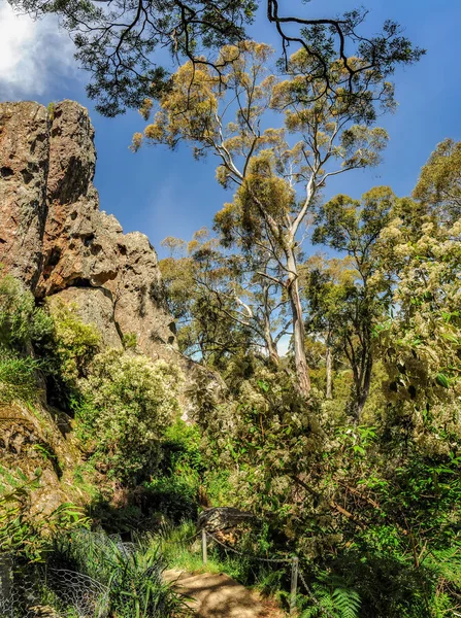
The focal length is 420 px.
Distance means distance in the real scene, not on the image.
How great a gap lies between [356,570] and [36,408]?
6.67 m

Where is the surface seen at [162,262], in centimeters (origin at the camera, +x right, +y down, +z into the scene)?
(-419, -289, 2578)

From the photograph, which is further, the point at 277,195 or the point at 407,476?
the point at 277,195

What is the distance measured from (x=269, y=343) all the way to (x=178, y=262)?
7620mm

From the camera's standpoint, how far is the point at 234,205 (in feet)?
61.7

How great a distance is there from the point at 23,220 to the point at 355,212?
45.1 feet

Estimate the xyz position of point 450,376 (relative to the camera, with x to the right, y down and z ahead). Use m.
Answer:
(1.59, 0.49, 3.04)

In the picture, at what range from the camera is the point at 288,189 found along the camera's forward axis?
58.2 ft

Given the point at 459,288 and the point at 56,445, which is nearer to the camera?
the point at 459,288

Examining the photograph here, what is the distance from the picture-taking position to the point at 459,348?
2.73 m

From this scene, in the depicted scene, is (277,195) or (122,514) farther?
(277,195)

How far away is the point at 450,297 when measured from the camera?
3479 millimetres

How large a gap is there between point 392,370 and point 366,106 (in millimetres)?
9697

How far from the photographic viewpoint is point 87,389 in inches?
400

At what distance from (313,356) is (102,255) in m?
17.3

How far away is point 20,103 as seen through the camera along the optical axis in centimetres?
1271

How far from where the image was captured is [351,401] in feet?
86.0

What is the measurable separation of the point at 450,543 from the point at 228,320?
21.8 meters

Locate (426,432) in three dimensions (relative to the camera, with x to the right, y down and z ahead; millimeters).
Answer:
(1735, 1091, 3713)

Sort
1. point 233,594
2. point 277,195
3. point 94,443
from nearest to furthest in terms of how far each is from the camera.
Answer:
point 233,594 → point 94,443 → point 277,195

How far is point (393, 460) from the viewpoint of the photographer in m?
4.91

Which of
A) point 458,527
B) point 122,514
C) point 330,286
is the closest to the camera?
point 458,527

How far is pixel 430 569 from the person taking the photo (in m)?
3.98
